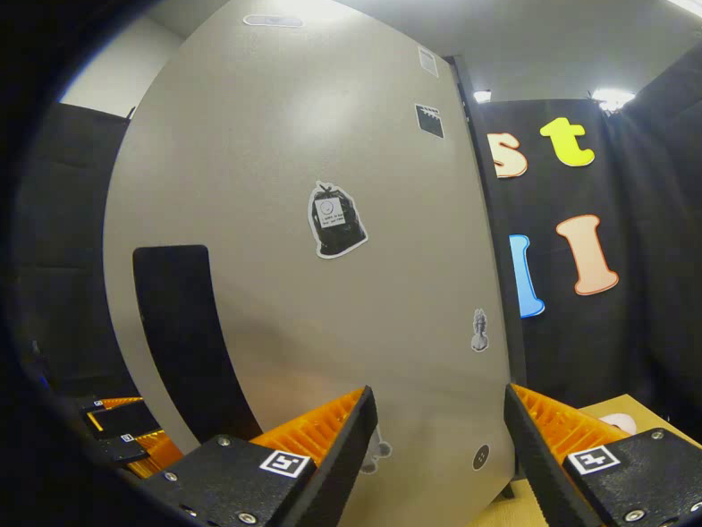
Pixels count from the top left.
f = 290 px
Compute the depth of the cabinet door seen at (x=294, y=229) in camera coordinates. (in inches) Maybe 6.4 inches.
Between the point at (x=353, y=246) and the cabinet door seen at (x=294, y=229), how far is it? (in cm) It's about 4.4 centimeters.
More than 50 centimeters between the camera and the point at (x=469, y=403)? no
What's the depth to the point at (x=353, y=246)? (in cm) The depth is 18.8 centimeters.
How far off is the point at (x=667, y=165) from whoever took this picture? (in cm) I'd say 40.5 centimeters.
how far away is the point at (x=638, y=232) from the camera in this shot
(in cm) Approximately 56.6 centimeters.
